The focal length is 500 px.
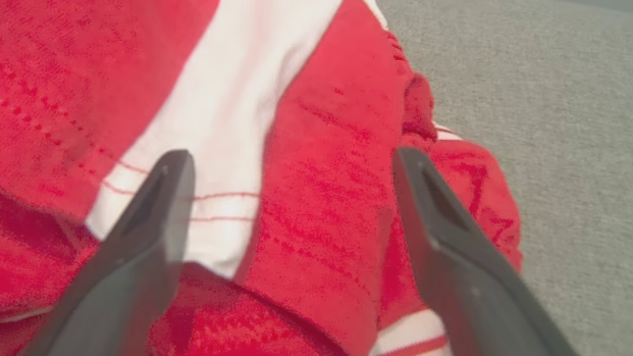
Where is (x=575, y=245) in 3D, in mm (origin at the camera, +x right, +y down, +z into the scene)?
(95, 25, 187)

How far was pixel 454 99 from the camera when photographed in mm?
229

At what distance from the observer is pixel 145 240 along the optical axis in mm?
81

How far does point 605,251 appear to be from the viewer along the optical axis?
18.6 centimetres

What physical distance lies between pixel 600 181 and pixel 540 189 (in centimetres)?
2.8

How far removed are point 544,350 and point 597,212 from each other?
154 millimetres

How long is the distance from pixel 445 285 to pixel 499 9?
0.253 m

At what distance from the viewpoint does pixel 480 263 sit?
0.078 meters

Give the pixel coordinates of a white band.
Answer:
(255,73)

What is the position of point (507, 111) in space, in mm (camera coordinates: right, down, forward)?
(87, -30, 228)

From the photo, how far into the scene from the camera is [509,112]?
22.7cm

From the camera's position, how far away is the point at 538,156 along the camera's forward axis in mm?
212

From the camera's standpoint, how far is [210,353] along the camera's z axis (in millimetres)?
103

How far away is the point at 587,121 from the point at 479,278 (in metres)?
0.187

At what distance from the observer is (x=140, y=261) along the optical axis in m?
0.078
